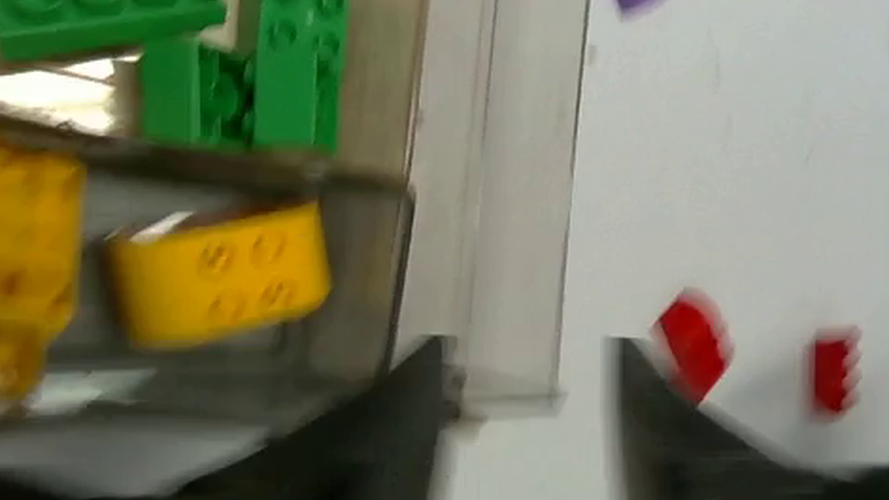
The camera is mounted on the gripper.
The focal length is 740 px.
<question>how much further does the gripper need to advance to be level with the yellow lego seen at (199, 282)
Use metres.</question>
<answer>0.056 m</answer>
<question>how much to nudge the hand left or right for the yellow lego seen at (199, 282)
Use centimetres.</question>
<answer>10.3 cm to the left</answer>
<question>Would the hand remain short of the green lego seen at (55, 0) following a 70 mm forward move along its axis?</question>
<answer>yes</answer>
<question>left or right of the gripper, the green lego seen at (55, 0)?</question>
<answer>left</answer>
